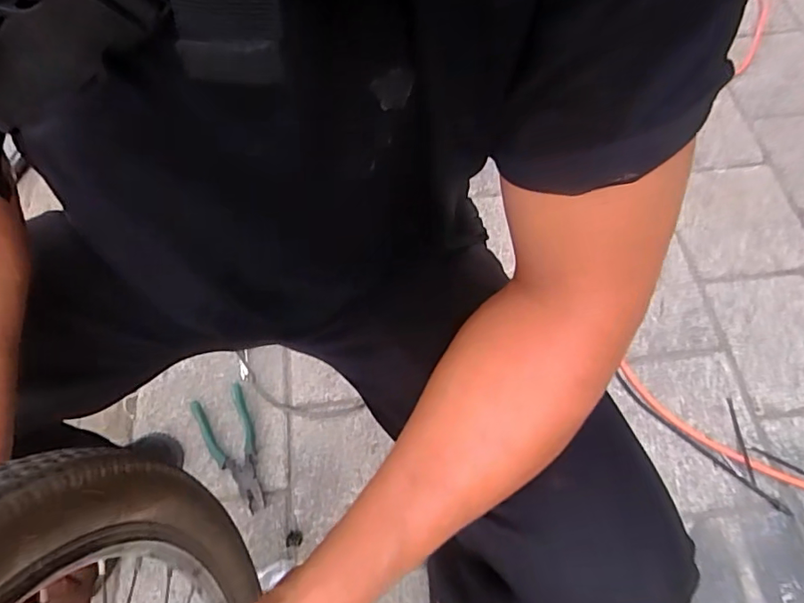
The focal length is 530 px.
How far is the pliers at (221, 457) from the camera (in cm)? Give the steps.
Opposite edges: (234, 382), (252, 514)
Actual size across the line of sight ≈ 21.1 cm
Apparent size = √((252 - 234)² + (514 - 382)²) = 133 px
Distance from the camera = focal length × actual size / apparent size = 530 × 21.1 / 133 = 84.1 cm
